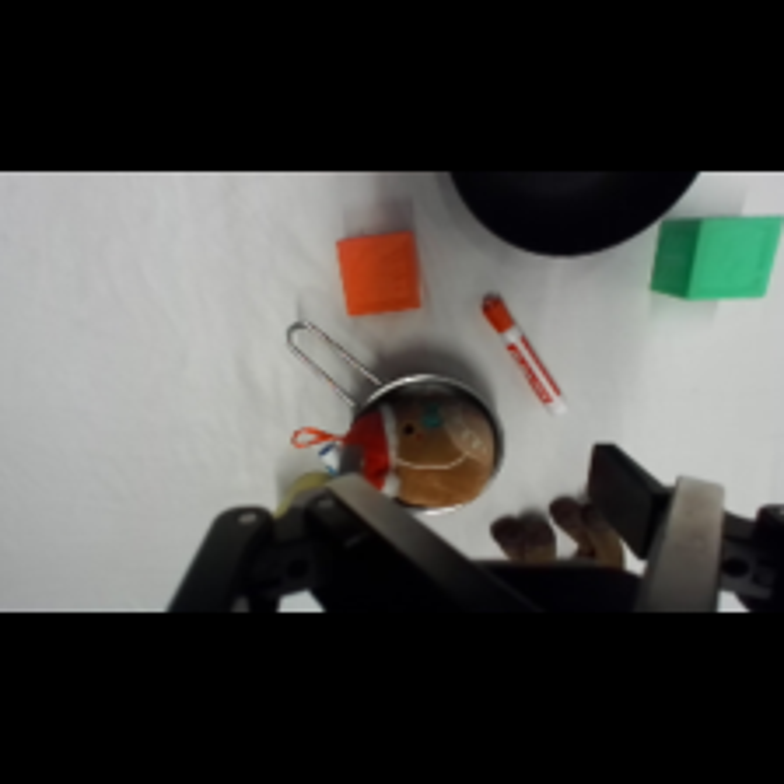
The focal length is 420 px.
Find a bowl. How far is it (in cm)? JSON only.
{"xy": [568, 208], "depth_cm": 32.4}
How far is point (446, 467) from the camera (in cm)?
32.1
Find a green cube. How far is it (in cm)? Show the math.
Position in the image: (715, 257)
Opposite edges: (717, 218), (717, 299)
Apparent size = 299 - 218 = 81 px
Physical size ≈ 5.3 cm
Depth = focal length × physical size / apparent size = 420 × 5.3 / 81 = 27.5 cm
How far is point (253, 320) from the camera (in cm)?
37.0
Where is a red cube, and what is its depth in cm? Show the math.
Position in the image: (379, 274)
Opposite edges: (376, 237), (384, 314)
Apparent size = √((384 - 376)² + (314 - 237)²) = 77 px
Physical size ≈ 5.4 cm
Depth = focal length × physical size / apparent size = 420 × 5.4 / 77 = 29.5 cm
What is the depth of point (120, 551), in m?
0.459
